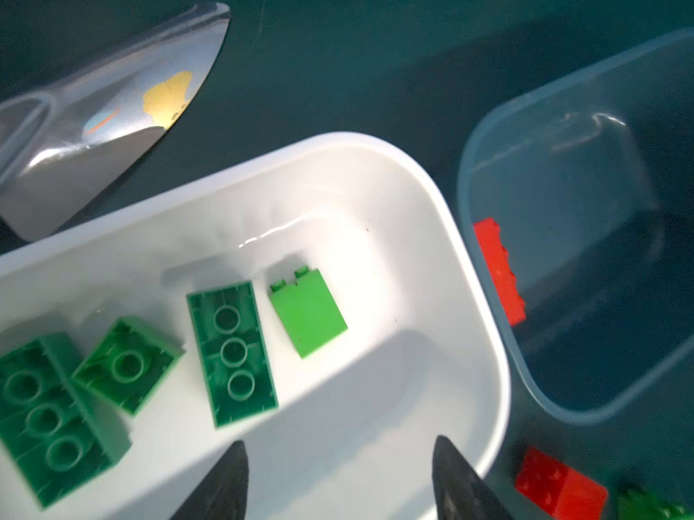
Which way could the small green lego located at 304,302 slide in the image and risk hitting the green brick located at 64,437, left or right?
Answer: left
Reading the camera's view from left to right, is the gripper reached before the green brick located at 64,437?
Answer: no
Turn the image a quarter turn anticlockwise: which of the small green lego located at 304,302 or the green brick located at 64,437 is then nearer the left-hand edge?
Answer: the small green lego
Does a band rising from the image's bottom edge touch the green brick located at 64,437 before it touches the small green lego located at 304,302?
Answer: yes
